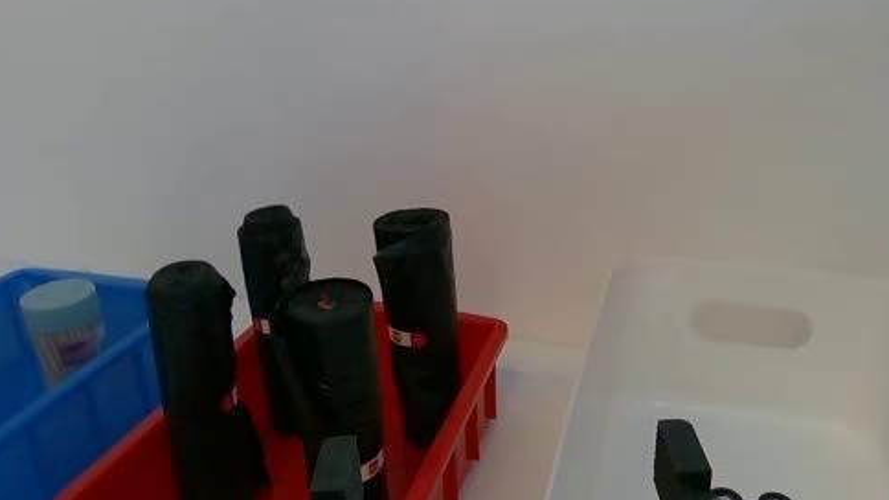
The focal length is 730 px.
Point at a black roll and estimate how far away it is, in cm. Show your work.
Position in the image: (414, 241)
Edge pixels: (389, 330), (455, 324)
Size in pixels = √((455 − 389)² + (330 − 324)²) = 66 px
Real size ≈ 4.1 cm
Depth = focal length × real size / size in pixels = 730 × 4.1 / 66 = 45.3 cm
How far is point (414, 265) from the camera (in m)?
0.427
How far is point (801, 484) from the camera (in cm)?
44.7
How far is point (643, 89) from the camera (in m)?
0.513
